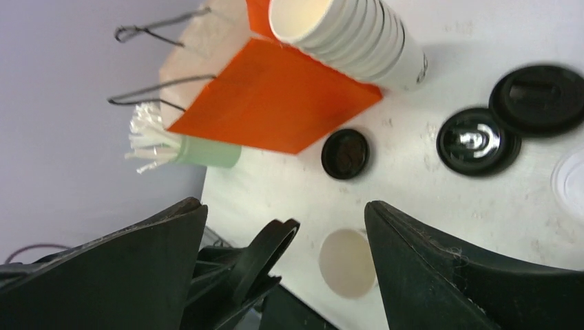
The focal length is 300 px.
Q1. If the robot exchanged the positions of the cup and the black lid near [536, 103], would the black lid appear on the left or right of the cup? Answer in JSON.
A1. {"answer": "left"}

Q2. If a banner gradually covered the image from the bottom up, which of the cup or the black lid would be hidden first? Answer in JSON.
A2. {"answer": "the cup"}

Q3. In image pixels, stepping by dx = x of the cup minus x of the black lid moves you which way, right or left? Answer in JSON.
A3. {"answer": "left"}

Q4. If a horizontal line sweeps down the photo from its top edge, which would it touch first, the cup or the black lid? Answer in JSON.
A4. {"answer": "the black lid"}

